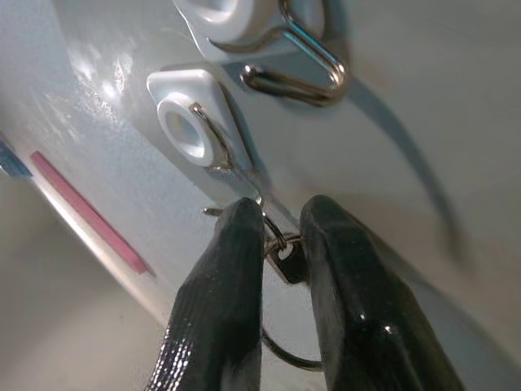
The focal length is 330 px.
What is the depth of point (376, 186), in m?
0.087
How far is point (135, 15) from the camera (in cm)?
11.6
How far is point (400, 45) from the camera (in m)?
0.063
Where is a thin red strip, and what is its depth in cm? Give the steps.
Pixel: (90, 213)
Opposite edges: (32, 155), (144, 272)
Apparent span = √((144 - 32)² + (272 - 155)²) = 162 px
Real span ≈ 28.0 cm
Depth = focal length · real span / apparent span = 330 · 28.0 / 162 = 57.0 cm
